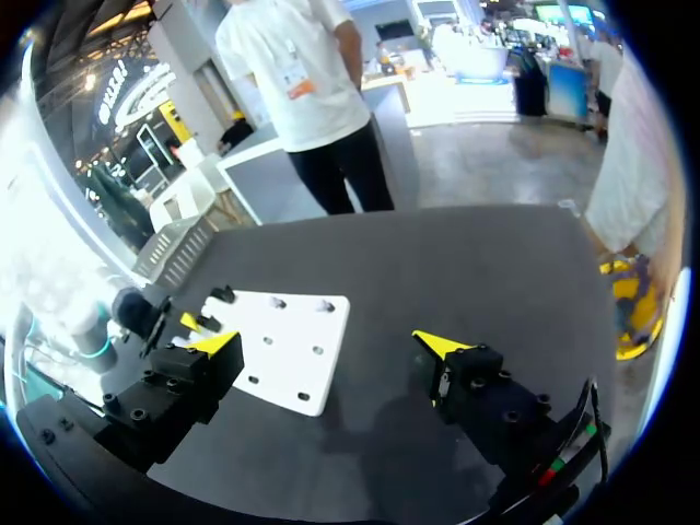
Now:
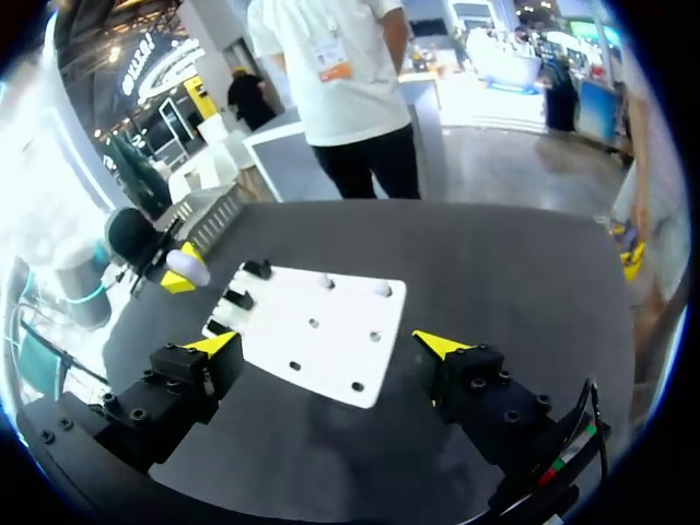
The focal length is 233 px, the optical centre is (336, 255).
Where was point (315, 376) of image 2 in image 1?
[271, 388]
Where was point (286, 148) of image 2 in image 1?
[258, 168]
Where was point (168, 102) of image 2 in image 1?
[145, 128]
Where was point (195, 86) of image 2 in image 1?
[169, 111]
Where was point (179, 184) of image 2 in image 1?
[160, 213]
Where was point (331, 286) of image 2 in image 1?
[283, 305]
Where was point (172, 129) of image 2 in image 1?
[151, 156]
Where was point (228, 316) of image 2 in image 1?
[201, 339]
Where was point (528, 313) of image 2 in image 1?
[476, 317]
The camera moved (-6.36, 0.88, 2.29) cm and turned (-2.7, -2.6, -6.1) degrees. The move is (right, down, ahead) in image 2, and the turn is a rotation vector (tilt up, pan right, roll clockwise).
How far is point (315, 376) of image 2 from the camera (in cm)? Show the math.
Same point in image 1: (271, 388)
Lens distortion: too large to triangulate
Depth: about 23.9 cm
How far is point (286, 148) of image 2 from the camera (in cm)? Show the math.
Same point in image 1: (258, 168)
Lens distortion: too large to triangulate
Depth: about 163.2 cm
